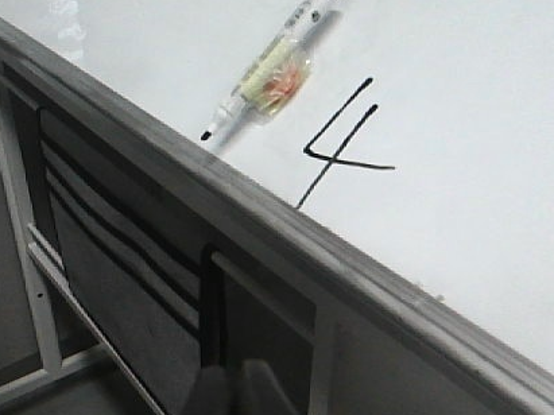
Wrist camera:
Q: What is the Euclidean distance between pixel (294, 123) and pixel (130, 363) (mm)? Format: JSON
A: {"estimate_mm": 551}
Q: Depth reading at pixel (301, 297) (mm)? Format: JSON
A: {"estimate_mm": 477}
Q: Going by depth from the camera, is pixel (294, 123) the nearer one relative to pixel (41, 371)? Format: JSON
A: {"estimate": true}
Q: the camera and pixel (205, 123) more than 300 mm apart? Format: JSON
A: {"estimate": true}
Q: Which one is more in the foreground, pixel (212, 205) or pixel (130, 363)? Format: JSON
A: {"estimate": "pixel (212, 205)"}
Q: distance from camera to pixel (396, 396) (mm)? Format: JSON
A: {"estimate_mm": 418}
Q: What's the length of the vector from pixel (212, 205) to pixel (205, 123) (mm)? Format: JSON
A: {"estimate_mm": 62}
